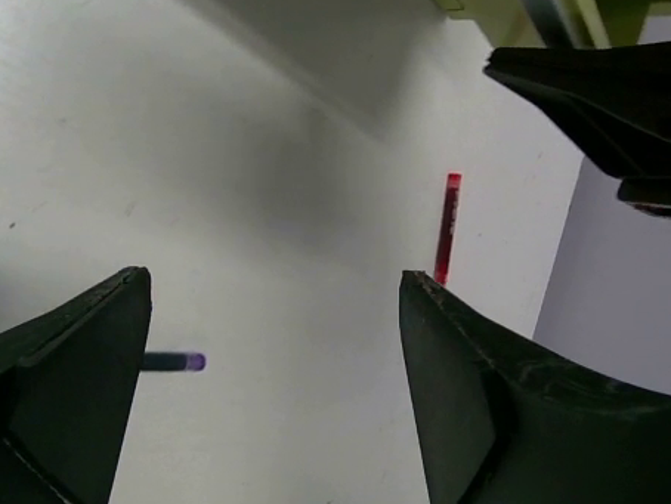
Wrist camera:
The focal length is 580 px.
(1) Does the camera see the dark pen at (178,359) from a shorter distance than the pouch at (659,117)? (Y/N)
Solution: N.
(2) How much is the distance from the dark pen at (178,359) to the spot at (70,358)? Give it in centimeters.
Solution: 19.4cm.
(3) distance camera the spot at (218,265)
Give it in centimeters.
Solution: 29.6cm.
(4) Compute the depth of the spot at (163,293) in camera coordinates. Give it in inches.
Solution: 10.7in.
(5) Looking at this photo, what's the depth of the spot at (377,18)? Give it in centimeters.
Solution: 35.6cm.
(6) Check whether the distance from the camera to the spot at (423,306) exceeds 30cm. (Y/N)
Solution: N.
